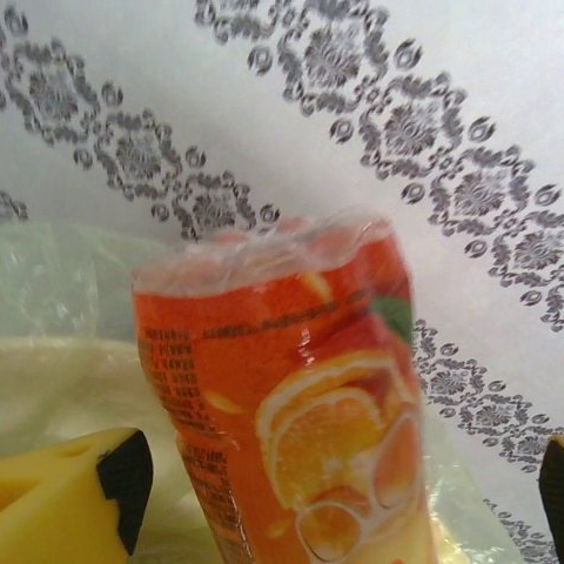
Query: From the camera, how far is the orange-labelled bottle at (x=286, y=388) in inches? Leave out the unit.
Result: 3.2
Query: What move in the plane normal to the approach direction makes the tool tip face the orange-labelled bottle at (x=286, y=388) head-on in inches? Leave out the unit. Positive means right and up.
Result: (-0.4, +0.8)
